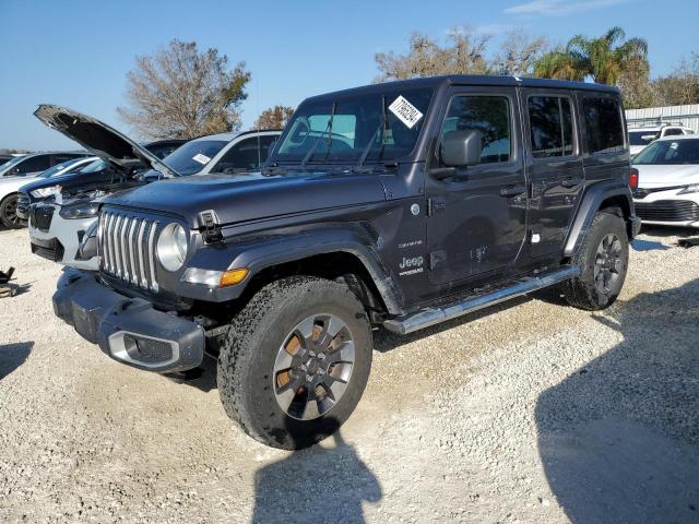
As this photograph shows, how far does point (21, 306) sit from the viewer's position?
19.8 ft

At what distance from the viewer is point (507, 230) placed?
4121 mm

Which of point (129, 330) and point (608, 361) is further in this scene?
point (608, 361)

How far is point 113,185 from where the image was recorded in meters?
7.63

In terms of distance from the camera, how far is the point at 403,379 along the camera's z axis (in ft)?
13.2

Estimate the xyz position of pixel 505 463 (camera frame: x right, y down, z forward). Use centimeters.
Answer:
(83, 108, 296)

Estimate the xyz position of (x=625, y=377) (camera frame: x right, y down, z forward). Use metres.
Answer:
(1.94, 0.81, 3.90)

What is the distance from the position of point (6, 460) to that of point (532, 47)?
1362 inches

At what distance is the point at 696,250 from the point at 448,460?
655cm

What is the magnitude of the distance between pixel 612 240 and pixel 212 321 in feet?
12.8

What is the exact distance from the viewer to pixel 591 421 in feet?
10.9

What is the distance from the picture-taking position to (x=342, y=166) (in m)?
3.78

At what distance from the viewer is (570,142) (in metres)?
4.68

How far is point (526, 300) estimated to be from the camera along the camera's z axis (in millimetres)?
5758

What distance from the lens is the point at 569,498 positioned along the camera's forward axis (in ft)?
8.69

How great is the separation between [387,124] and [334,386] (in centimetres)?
179

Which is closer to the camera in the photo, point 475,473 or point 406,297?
point 475,473

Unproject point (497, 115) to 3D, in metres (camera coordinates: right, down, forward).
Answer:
(1.09, -1.09, 4.10)

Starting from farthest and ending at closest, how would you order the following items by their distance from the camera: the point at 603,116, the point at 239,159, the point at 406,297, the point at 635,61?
the point at 635,61 > the point at 239,159 > the point at 603,116 > the point at 406,297

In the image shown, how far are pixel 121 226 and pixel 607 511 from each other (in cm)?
295

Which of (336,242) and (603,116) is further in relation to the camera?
(603,116)

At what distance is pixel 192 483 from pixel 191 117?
28.7m

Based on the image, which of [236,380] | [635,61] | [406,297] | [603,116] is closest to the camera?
[236,380]
